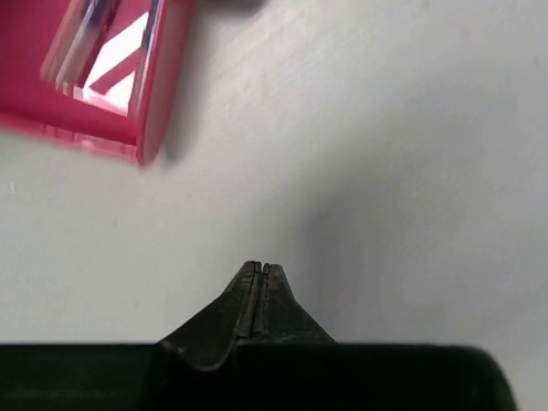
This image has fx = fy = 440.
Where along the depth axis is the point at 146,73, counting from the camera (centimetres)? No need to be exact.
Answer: 16cm
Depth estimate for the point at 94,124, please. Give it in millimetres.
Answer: 192mm
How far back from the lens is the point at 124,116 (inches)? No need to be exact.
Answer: 8in
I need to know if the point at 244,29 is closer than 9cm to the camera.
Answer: nope
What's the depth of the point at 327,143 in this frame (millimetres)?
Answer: 207mm
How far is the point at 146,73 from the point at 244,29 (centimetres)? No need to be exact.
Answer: 6cm
